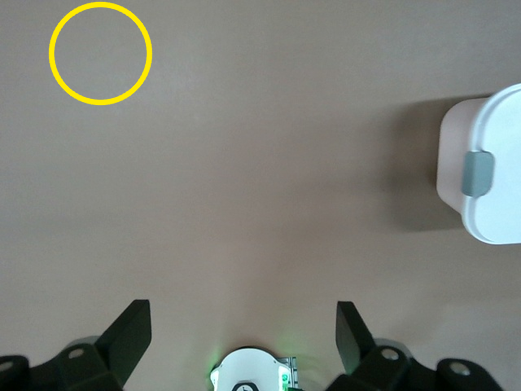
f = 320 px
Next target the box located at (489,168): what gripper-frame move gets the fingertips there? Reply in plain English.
Head 33.2 cm right, 8.1 cm up and 28.9 cm forward.
